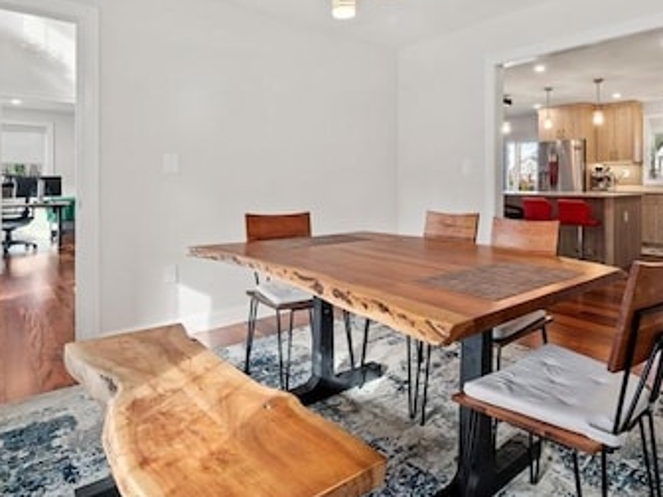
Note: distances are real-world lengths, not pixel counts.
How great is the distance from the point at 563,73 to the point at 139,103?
4.71 m

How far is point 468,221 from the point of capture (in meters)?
2.53

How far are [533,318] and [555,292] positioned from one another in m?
0.70

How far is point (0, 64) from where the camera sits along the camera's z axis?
7284 millimetres

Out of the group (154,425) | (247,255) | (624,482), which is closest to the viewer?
(154,425)

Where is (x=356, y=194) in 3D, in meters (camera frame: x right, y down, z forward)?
(0.26, -0.51, 4.45)

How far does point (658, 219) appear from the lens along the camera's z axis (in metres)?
6.19

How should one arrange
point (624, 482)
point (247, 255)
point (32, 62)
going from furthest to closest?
1. point (32, 62)
2. point (247, 255)
3. point (624, 482)

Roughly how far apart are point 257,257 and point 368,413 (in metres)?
0.85

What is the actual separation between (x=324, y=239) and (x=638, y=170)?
22.4 feet

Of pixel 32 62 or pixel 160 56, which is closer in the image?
pixel 160 56

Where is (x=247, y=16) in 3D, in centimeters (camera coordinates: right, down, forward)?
(-59, -175, 372)

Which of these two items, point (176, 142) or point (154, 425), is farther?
point (176, 142)

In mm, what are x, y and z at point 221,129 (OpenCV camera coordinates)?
(-736, -887, 3734)

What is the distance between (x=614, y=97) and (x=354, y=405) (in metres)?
6.93

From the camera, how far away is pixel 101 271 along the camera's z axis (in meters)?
3.41

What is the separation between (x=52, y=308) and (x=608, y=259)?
5.11 m

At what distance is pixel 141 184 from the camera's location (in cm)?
349

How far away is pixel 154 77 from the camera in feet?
11.3

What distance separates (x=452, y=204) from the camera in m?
4.09

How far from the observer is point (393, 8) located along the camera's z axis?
350cm

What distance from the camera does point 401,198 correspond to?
15.3 ft

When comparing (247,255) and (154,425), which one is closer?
(154,425)
